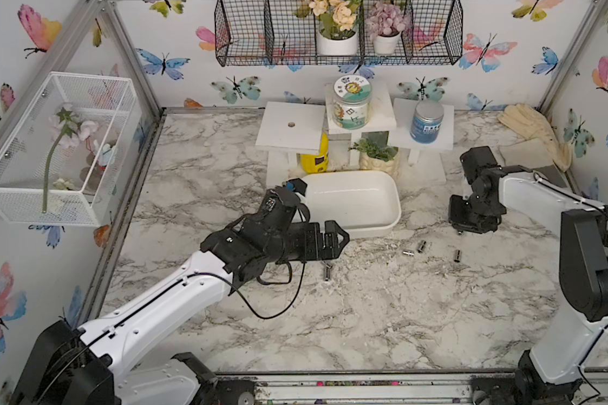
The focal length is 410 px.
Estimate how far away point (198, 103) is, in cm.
126.2
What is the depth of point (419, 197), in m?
1.049
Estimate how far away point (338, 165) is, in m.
1.090
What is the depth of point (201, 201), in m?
1.039
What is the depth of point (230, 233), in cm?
60.8
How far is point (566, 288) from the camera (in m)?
0.533
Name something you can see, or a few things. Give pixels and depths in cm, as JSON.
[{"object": "white display stand", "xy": [295, 137], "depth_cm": 96.4}, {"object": "small succulent pot", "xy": [373, 157], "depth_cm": 99.6}, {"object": "purple flowers white pot", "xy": [385, 23], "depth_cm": 91.2}, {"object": "beige flowers white pot", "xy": [337, 32], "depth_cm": 94.3}, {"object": "green lidded jar", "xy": [351, 93], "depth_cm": 83.0}, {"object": "beige work glove", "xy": [526, 119], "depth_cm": 120.5}]
